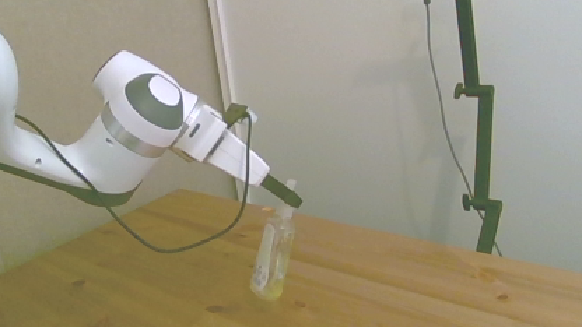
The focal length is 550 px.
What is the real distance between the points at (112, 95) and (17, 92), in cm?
15.6
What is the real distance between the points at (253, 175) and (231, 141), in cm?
5.4
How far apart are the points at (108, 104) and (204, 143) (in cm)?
13.4
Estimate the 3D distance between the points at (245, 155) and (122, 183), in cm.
16.3
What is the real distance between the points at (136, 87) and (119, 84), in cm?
3.5
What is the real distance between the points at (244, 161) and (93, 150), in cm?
19.4
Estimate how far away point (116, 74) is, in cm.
72.3
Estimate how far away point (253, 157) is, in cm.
73.3
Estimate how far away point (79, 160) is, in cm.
68.5
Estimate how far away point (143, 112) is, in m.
0.66
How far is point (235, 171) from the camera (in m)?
0.73
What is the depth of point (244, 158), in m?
0.73
